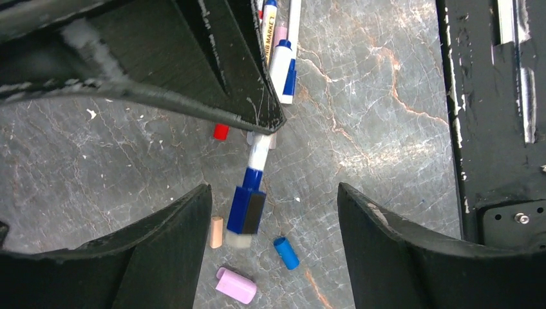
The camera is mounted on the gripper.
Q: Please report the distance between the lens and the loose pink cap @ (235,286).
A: That's 11.3 inches.
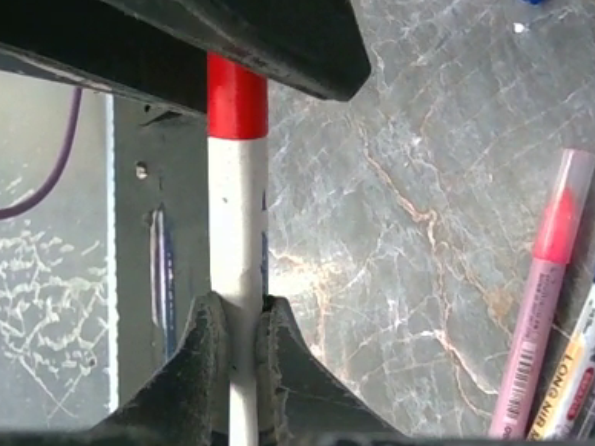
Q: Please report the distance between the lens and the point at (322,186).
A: That's 12.5 inches.
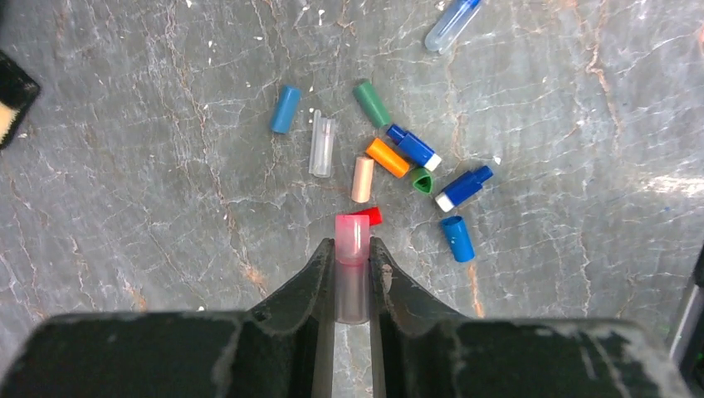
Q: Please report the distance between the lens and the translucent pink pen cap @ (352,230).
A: That's 4.9 inches.
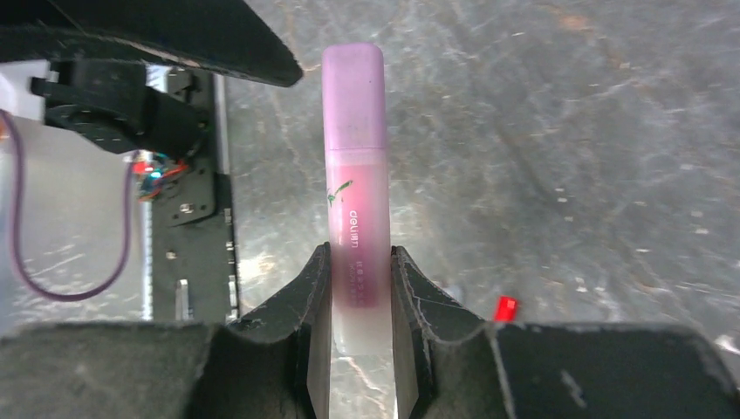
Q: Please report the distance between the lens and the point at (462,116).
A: That's 11.8 inches.
